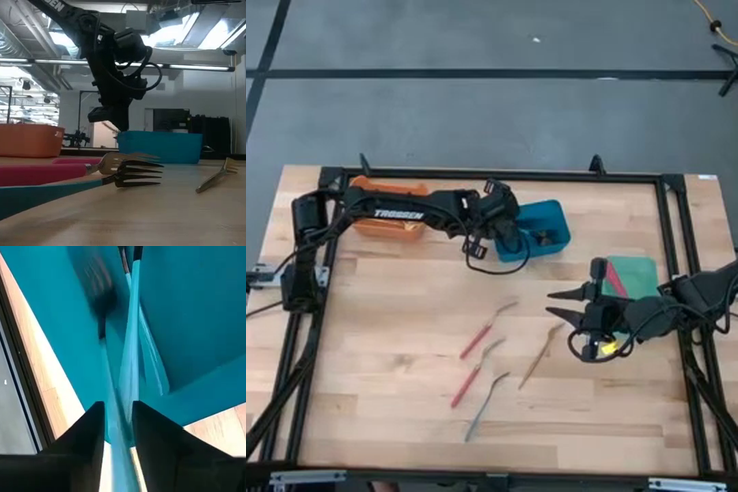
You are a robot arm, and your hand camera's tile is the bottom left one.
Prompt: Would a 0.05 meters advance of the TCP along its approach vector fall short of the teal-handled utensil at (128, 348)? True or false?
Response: False.

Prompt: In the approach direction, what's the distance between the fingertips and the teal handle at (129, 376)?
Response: 12 millimeters.

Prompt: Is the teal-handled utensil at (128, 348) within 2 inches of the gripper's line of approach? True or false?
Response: True.

